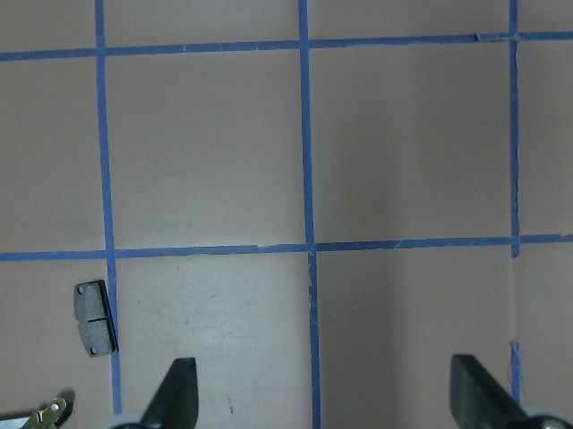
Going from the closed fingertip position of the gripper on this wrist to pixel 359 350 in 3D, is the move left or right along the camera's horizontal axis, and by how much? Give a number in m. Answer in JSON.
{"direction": "right", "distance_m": 0.073}

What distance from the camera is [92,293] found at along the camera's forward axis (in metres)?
0.49

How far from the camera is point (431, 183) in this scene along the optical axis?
19.38 inches

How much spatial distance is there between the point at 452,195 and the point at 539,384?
0.26 meters

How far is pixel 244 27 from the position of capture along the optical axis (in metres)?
0.49

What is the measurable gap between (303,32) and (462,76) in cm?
19.4

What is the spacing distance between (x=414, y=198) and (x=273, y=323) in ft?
0.74

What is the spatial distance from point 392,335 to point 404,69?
0.32 meters

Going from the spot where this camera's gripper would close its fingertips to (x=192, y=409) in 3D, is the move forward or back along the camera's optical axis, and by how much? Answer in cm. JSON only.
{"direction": "back", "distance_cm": 2.0}

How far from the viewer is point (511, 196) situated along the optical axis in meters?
0.49

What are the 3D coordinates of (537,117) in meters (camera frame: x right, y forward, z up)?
(0.293, 0.488, 0.117)

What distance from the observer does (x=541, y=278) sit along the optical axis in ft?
1.63

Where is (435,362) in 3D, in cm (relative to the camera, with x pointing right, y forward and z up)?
(17.7, 50.0, -17.7)

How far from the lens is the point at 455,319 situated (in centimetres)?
49.8

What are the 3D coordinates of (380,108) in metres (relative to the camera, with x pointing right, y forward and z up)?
(0.107, 0.489, 0.127)

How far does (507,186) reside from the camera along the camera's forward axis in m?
0.49

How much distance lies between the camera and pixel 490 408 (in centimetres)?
11.5

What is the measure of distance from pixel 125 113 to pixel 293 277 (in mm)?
278

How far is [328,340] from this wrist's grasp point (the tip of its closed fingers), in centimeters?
35.4

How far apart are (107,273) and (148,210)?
3.58 inches

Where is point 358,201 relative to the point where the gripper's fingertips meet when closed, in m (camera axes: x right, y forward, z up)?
(0.070, 0.333, 0.075)

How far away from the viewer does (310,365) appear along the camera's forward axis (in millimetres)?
501
